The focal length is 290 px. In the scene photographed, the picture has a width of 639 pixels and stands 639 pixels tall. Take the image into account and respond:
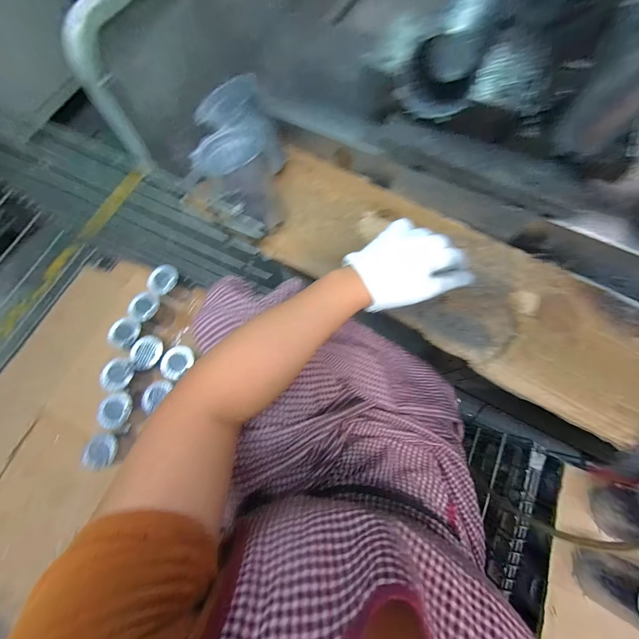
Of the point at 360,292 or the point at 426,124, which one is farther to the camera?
the point at 426,124

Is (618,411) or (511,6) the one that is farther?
(511,6)

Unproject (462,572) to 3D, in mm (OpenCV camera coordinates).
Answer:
(118, 209, 238)

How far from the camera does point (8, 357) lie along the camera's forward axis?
1162mm

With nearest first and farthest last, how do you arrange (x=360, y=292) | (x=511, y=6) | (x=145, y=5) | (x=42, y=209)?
(x=360, y=292), (x=145, y=5), (x=511, y=6), (x=42, y=209)

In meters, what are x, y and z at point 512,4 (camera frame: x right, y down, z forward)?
(0.504, -0.820, 0.751)

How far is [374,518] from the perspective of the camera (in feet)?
0.787

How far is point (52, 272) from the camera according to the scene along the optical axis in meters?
1.234

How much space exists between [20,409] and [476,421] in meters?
1.819

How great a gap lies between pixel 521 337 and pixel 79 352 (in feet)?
5.130

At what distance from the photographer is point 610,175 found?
14.78 inches

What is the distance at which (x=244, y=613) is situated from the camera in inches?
7.33

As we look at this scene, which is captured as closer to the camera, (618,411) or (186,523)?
(186,523)

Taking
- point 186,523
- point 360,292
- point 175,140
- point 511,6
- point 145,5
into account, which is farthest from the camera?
point 511,6

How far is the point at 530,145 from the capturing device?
1.294 feet

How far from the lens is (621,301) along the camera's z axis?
43.6 cm

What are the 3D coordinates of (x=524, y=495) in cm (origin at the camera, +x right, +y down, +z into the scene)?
(44.6, 38.2, 62.6)

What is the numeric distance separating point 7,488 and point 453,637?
4.971 feet

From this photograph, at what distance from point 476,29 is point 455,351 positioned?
15.95 inches

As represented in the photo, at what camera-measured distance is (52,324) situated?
1.200 m

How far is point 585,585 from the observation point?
0.511 m

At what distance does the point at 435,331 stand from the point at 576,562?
1.742 feet

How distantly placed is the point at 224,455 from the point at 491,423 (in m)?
1.118
